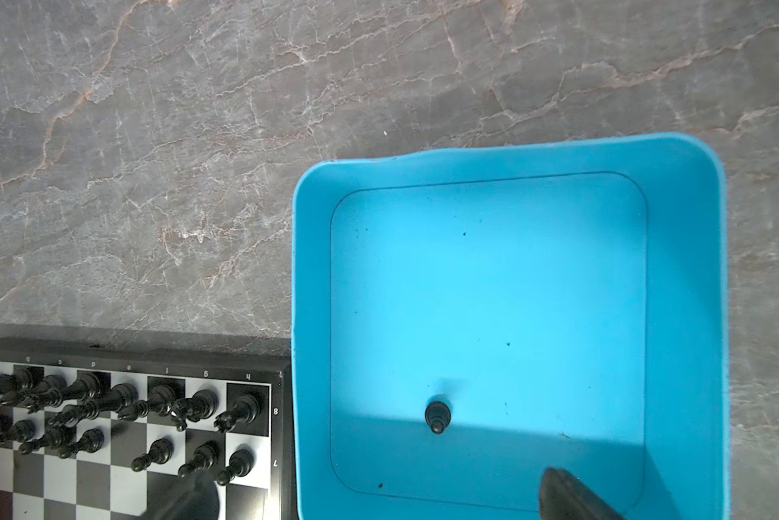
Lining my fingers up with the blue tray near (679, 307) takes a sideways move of 0.143 metres to the right.
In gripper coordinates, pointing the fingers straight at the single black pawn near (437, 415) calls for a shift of 0.037 metres to the right and 0.061 metres down.
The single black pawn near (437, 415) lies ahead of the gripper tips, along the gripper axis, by 0.086 metres.
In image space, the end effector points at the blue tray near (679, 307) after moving up.
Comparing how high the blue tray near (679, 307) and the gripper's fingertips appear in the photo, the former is higher.
